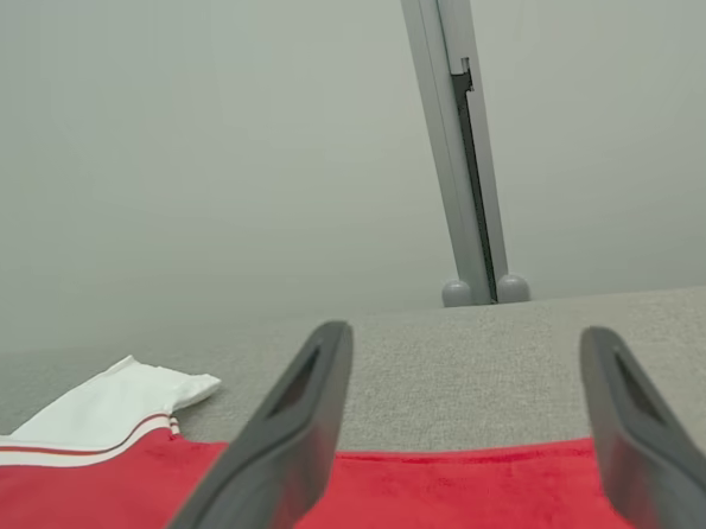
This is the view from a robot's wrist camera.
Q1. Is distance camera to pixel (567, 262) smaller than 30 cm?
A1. no

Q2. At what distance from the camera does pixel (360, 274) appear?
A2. around 75.9 cm

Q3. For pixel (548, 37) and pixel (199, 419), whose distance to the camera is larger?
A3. pixel (548, 37)

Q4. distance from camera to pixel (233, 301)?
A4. around 83.9 cm

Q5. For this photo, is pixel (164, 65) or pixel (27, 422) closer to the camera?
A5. pixel (27, 422)

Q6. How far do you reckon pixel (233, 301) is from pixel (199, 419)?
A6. around 47.0 cm

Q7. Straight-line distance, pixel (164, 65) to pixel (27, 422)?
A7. around 44.0 cm

